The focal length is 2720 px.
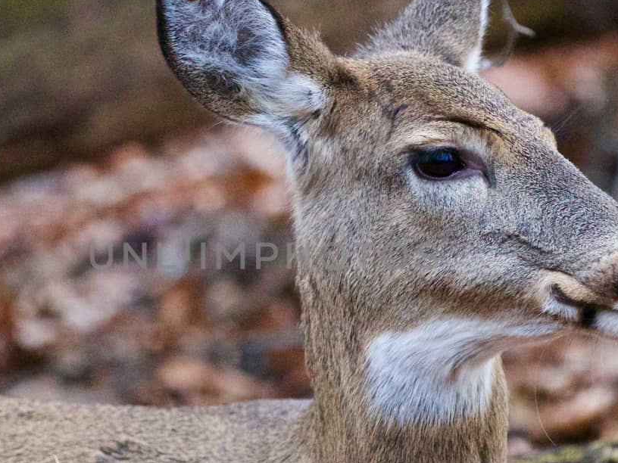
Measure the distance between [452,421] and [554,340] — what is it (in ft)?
1.43

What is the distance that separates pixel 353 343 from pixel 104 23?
6.80m

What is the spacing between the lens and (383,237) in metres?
7.47

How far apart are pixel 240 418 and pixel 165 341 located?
17.6 feet

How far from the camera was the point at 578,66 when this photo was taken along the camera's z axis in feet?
61.3

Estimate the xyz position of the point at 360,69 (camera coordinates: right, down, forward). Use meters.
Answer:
(0.15, -0.48, 8.07)

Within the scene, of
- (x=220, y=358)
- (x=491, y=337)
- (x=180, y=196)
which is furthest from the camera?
(x=180, y=196)

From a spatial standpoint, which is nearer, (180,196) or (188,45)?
(188,45)

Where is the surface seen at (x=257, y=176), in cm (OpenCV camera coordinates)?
(-34, -36, 1778)

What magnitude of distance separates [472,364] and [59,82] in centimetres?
716

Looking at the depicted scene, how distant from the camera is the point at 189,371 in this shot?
46.2 feet

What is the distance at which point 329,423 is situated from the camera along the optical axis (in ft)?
25.4

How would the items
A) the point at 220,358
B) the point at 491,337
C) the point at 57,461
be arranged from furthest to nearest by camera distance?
the point at 220,358
the point at 57,461
the point at 491,337

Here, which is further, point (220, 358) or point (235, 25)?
point (220, 358)

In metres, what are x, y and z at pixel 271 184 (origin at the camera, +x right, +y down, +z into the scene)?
(-0.24, -0.30, 17.58)

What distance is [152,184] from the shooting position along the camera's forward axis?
1800 centimetres

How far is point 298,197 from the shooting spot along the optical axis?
8.10m

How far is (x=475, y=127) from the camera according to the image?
7496 mm

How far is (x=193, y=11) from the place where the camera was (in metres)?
7.60

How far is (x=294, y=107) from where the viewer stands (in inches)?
314

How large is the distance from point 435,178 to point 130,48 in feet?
22.9

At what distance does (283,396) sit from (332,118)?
18.4 ft

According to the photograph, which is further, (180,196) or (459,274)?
(180,196)
